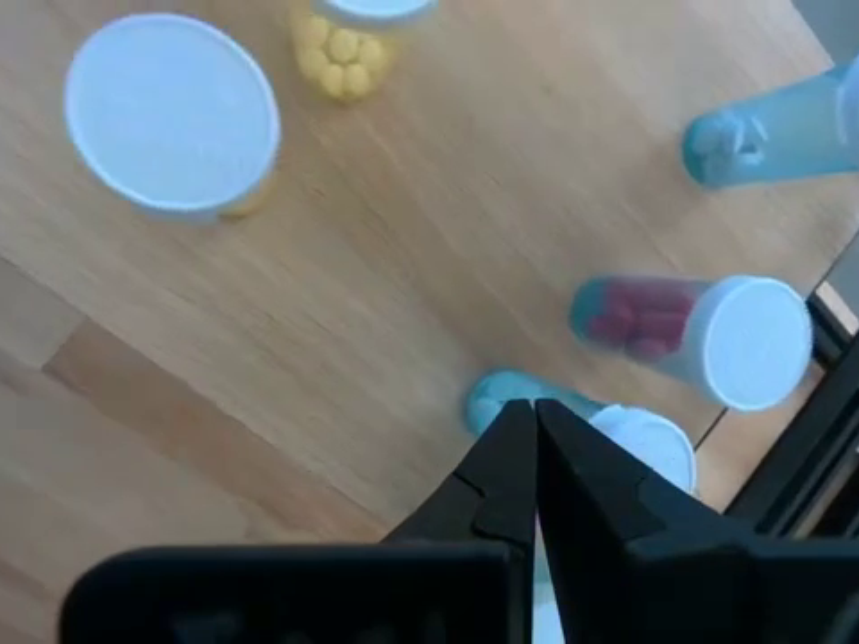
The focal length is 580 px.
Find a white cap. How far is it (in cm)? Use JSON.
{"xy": [170, 99], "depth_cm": 7.7}
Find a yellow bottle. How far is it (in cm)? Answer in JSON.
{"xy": [353, 27], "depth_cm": 8.7}
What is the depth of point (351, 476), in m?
0.154
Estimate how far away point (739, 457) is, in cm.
19.6
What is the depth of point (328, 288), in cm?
14.6
